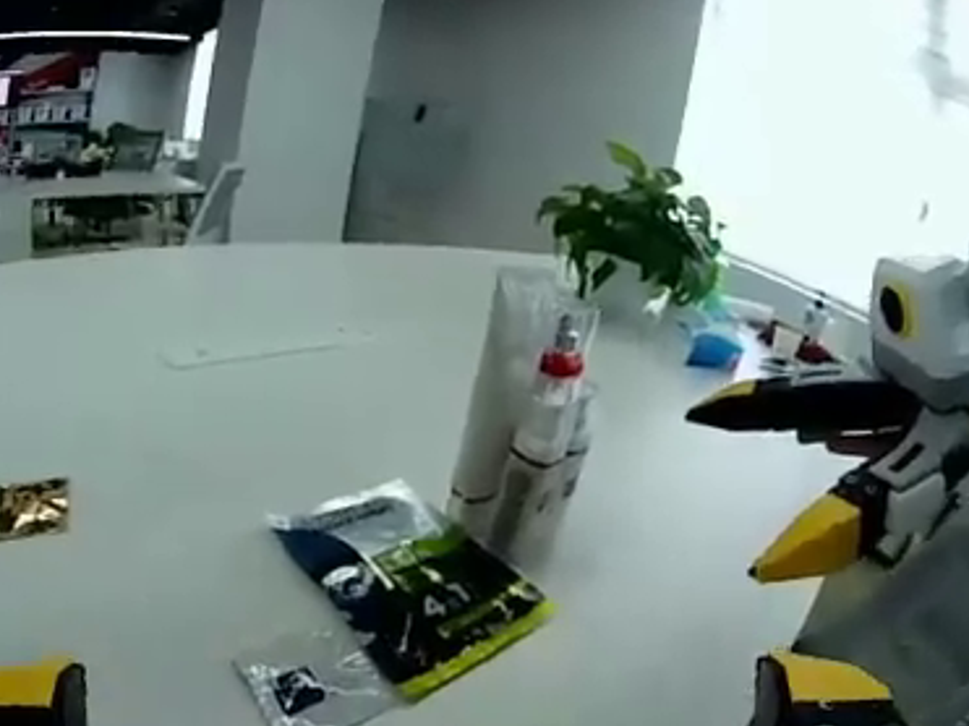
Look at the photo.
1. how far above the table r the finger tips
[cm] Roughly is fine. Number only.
14
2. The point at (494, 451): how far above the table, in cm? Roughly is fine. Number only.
7
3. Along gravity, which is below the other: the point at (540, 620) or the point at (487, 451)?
point at (540, 620)
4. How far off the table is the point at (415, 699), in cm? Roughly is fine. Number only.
0
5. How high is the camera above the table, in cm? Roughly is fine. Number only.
24
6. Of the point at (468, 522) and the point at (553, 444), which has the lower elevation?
point at (468, 522)
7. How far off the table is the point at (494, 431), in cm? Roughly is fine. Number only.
9
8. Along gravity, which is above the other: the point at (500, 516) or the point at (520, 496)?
point at (520, 496)
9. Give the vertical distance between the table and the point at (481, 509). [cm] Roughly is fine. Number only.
3
